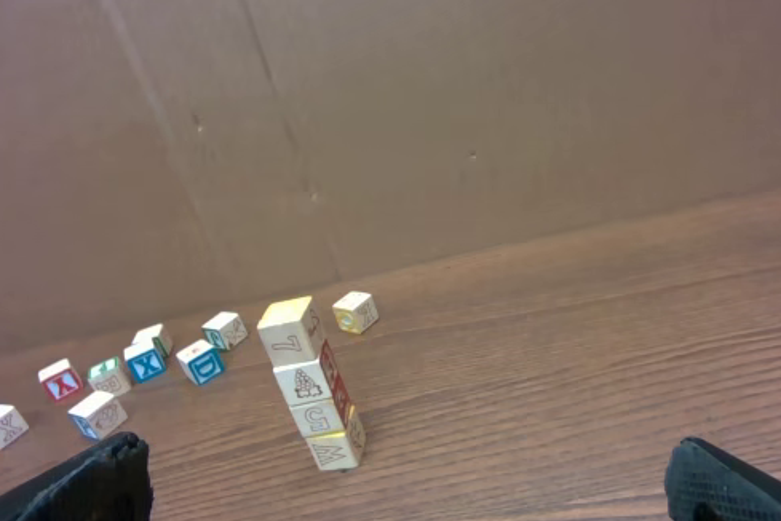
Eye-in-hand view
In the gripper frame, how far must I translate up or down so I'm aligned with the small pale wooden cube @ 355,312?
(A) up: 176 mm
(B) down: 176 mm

(B)

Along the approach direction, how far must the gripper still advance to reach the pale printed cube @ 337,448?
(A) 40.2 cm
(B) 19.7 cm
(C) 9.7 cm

(B)

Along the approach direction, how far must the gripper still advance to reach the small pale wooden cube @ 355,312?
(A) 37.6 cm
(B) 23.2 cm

(A)

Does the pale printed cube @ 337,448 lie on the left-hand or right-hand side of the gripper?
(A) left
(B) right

(A)

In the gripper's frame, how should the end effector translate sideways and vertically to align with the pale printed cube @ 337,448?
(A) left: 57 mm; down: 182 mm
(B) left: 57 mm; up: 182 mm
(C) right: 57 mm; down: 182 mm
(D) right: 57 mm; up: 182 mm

(A)

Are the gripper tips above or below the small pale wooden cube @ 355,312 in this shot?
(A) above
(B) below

(B)

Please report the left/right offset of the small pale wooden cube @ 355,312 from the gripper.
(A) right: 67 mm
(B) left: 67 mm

(B)

